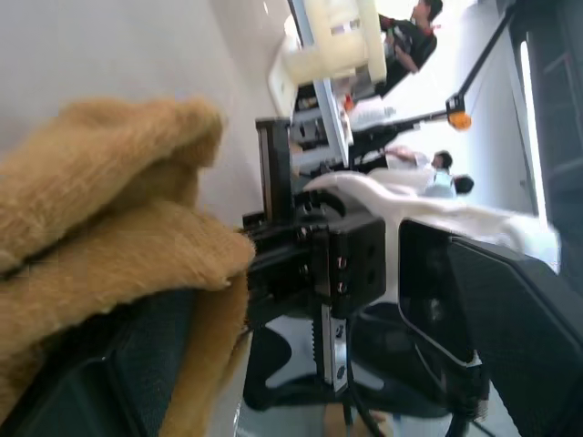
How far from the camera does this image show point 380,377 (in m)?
0.82

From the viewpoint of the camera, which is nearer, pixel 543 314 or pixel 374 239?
pixel 543 314

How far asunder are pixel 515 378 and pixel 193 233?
2.76 inches

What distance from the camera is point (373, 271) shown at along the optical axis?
143 millimetres

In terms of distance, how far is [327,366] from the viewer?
152 millimetres

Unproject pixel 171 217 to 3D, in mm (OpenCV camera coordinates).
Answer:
(-24, -1, 72)

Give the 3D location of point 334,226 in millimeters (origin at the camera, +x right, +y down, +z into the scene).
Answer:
(17, 2, 138)

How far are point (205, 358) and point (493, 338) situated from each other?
0.224 ft

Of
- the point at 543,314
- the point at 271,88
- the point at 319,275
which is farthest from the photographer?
the point at 271,88

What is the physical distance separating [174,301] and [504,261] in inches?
2.78

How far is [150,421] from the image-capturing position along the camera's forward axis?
2.60 inches

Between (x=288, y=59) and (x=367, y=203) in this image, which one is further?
(x=288, y=59)

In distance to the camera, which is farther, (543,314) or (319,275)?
(319,275)

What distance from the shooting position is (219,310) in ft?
0.31

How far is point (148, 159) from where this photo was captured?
0.07m

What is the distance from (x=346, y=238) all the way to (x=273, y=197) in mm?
40

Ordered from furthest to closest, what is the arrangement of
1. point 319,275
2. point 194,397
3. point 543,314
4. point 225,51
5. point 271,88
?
point 271,88 → point 225,51 → point 319,275 → point 194,397 → point 543,314

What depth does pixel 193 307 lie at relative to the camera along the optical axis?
0.09 meters

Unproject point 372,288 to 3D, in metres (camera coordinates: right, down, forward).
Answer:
(0.032, 0.027, 0.144)

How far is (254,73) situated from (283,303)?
22.8 centimetres

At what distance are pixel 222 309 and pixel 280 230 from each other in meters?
0.05

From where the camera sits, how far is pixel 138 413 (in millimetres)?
62

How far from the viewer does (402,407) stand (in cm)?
85.4
